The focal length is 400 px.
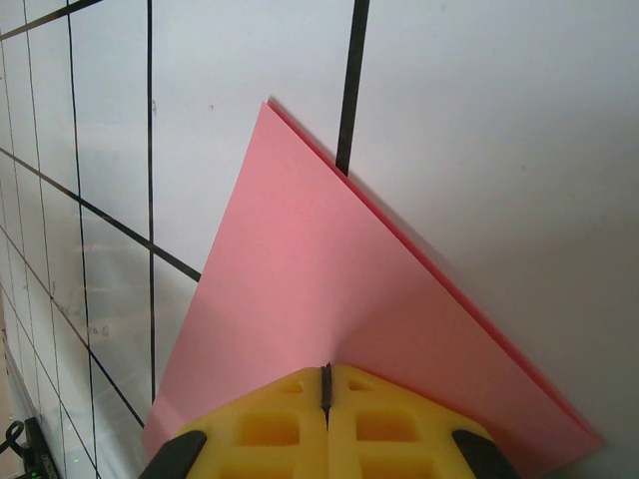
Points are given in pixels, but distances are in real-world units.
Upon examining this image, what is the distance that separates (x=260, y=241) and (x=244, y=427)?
0.053 m

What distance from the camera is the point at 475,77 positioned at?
64 mm

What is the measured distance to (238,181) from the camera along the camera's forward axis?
11.4 centimetres

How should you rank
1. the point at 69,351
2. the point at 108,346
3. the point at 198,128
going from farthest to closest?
the point at 69,351 → the point at 108,346 → the point at 198,128

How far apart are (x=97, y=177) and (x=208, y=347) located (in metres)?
0.121

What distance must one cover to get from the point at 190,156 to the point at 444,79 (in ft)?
0.300

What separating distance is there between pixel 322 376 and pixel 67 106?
0.748 ft

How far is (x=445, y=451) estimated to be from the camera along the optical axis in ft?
0.190

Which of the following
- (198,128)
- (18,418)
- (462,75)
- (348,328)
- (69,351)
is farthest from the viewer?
(18,418)

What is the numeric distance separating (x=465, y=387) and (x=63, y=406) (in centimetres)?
39.1

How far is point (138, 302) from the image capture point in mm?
183

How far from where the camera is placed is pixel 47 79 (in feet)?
0.810

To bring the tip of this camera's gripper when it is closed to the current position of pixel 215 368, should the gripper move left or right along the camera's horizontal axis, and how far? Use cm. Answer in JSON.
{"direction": "left", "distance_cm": 3.9}

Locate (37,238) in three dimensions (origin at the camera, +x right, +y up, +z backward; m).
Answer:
(-0.238, 0.005, -0.330)

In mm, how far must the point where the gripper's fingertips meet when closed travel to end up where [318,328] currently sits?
14

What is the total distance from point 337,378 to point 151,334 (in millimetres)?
125

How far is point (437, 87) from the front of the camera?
0.225 feet

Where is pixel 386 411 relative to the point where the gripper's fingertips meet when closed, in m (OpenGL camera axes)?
(0.010, 0.004, 0.023)

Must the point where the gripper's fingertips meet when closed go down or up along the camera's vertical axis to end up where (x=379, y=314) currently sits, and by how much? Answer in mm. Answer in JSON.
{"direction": "up", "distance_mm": 19}

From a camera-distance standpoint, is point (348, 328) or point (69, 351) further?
point (69, 351)

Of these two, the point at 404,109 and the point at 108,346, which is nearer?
the point at 404,109

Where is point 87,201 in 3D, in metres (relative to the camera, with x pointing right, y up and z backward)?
(-0.130, 0.024, -0.219)

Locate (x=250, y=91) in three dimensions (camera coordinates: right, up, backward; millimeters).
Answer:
(-19, 41, -105)

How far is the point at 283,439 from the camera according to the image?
73mm

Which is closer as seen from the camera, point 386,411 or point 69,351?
point 386,411

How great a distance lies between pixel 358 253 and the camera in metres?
0.086

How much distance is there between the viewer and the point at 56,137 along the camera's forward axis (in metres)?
0.249
